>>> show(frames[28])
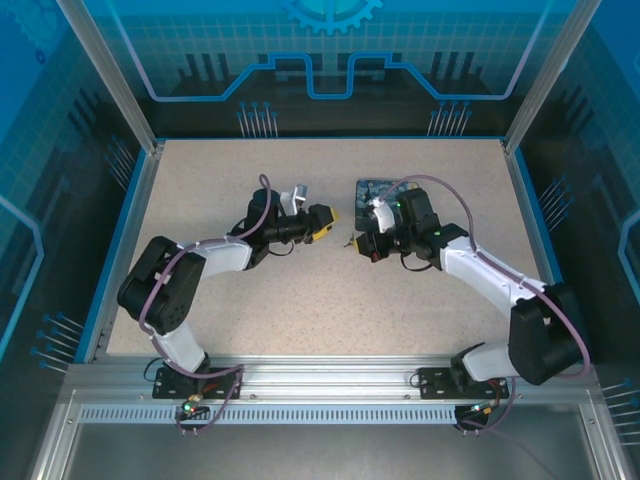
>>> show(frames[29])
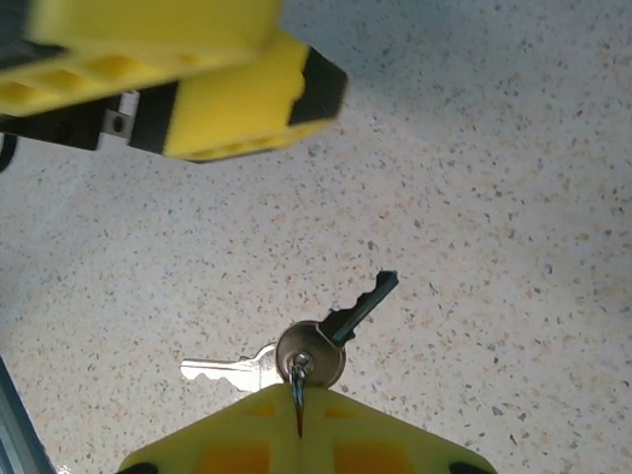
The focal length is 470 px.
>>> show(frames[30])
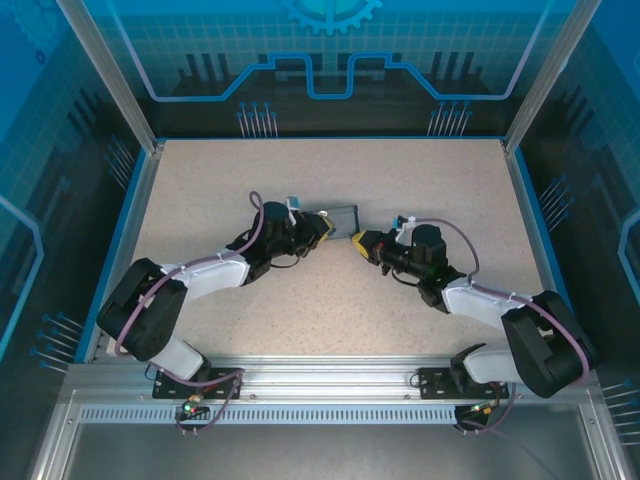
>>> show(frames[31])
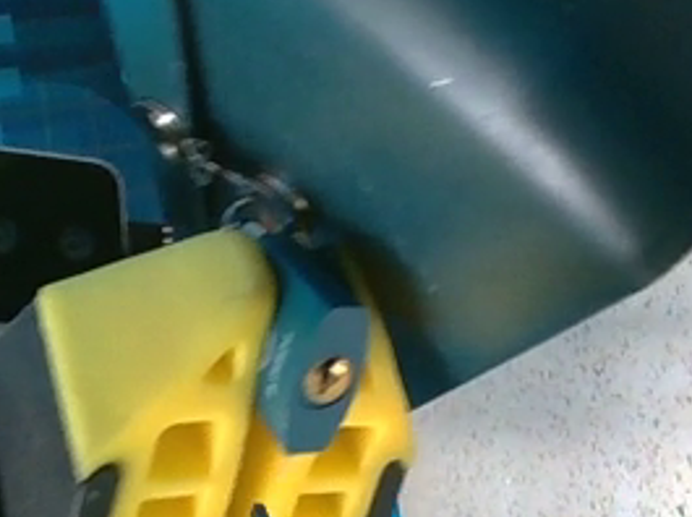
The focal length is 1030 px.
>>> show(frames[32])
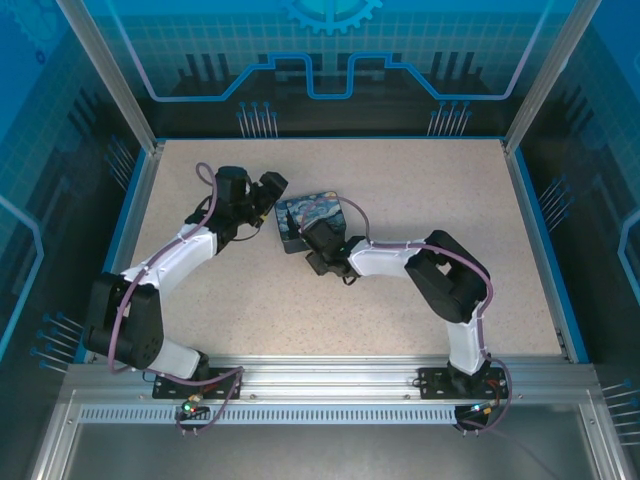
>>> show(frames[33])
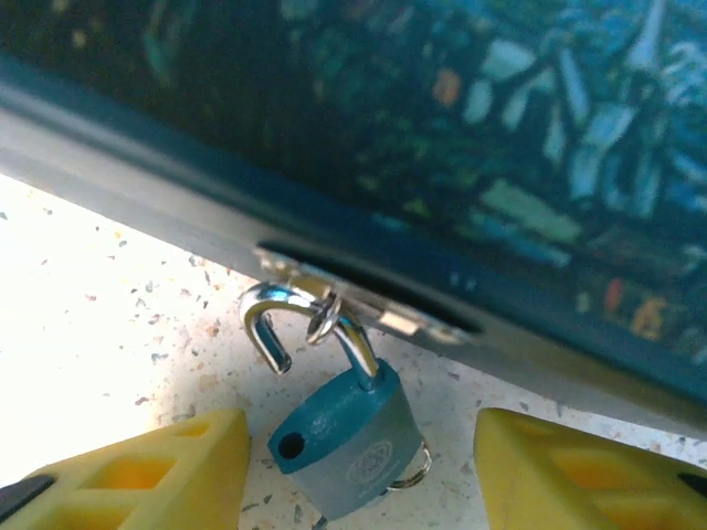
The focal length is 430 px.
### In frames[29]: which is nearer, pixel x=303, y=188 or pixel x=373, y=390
pixel x=373, y=390

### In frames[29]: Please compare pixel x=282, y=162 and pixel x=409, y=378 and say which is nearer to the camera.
pixel x=409, y=378

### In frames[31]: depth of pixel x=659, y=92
9.5 centimeters

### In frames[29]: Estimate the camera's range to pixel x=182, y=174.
33.5 centimeters

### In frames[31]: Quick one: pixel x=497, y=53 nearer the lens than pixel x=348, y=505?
yes

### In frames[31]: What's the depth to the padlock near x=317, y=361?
14.3 centimeters

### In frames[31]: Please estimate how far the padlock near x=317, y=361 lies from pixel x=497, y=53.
6.0 centimeters

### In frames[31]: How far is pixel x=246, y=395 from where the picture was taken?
15.1 centimeters

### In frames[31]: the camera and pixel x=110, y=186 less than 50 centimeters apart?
yes

